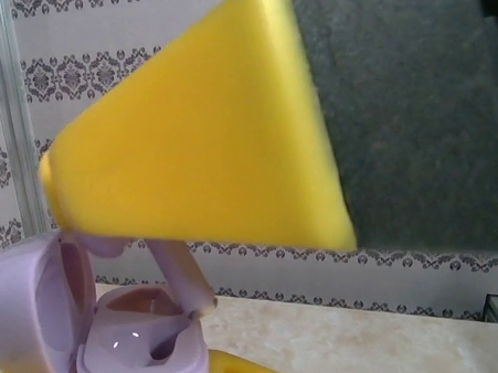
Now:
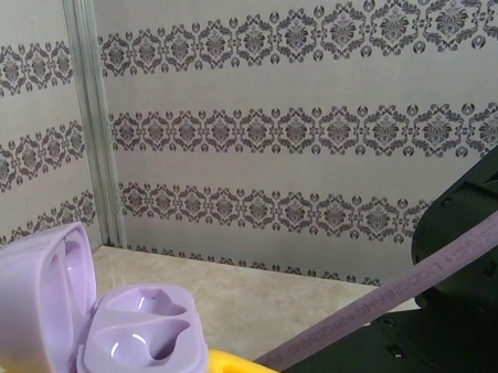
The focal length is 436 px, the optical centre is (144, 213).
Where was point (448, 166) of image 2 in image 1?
hidden
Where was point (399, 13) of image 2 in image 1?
hidden
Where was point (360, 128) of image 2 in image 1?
hidden
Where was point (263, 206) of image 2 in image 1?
hidden
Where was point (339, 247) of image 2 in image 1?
[267, 266]
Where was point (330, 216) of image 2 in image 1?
hidden
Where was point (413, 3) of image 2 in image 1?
hidden
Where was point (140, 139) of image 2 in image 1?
hidden
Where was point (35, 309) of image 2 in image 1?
on the gripper
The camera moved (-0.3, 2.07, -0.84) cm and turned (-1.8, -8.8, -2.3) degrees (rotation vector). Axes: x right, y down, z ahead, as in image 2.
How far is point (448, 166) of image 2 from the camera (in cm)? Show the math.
In image 1: hidden, so can't triangulate
Estimated depth ≈ 56.8 cm
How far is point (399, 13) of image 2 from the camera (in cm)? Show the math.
In image 1: hidden, so can't triangulate
Estimated depth ≈ 53.3 cm
